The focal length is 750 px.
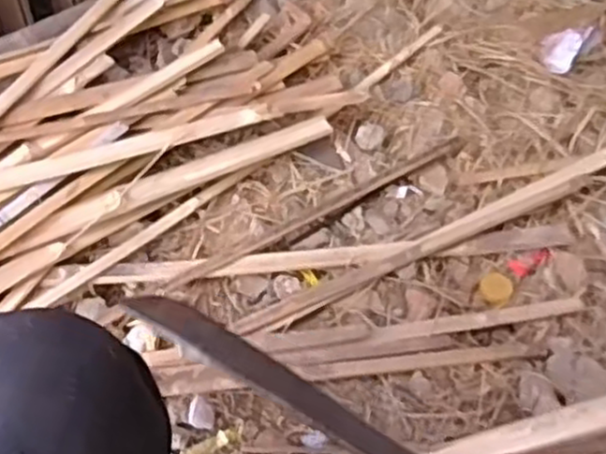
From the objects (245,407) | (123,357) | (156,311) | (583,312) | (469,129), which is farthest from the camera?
(469,129)

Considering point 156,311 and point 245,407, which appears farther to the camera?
point 245,407

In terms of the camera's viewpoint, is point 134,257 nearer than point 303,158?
Yes

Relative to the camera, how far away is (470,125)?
1130mm

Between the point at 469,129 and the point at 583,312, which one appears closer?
the point at 583,312

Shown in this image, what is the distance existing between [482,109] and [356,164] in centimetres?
21.6

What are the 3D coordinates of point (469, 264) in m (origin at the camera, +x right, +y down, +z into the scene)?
(0.211, 0.047, 1.034)

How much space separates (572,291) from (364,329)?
0.270 meters

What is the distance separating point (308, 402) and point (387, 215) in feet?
2.075

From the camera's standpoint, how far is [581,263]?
1031 mm

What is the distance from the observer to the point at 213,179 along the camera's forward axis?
3.287ft

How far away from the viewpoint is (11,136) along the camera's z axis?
0.921 meters

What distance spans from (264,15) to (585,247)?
22.15 inches

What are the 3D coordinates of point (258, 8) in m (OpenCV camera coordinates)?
(-0.073, -0.343, 1.163)

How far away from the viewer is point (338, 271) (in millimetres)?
982

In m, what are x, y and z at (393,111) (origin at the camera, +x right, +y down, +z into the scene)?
(0.127, -0.170, 1.125)

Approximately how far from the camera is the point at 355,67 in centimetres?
116.3

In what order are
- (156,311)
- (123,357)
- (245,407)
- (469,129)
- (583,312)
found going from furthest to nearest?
(469,129)
(583,312)
(245,407)
(123,357)
(156,311)

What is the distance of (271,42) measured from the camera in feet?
3.785

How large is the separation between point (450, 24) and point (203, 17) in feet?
1.287

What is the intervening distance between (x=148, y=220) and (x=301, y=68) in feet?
1.103

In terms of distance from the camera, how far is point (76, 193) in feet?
2.988

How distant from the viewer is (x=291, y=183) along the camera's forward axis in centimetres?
105.5
